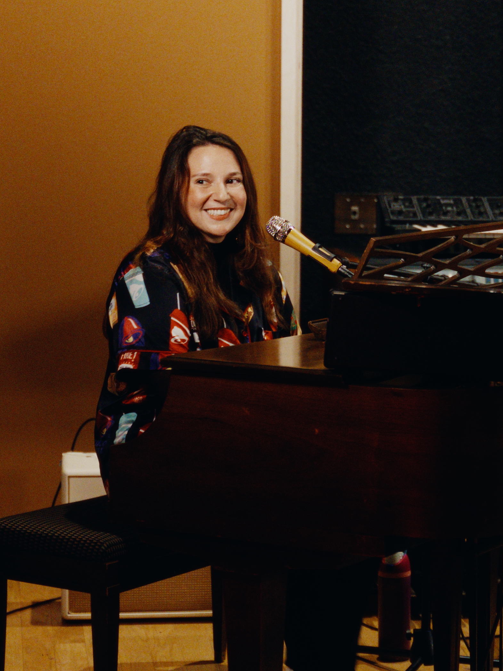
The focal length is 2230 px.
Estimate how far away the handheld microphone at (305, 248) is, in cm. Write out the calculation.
Opposite edges: (268, 220), (349, 277)
True size across the line of sight: about 20.4 cm
Size in the image = sqrt((349 - 268)^2 + (277 - 220)^2) = 99 px
Distance from the camera = focal length * true size / size in the image = 2230 * 20.4 / 99 = 459.5 cm
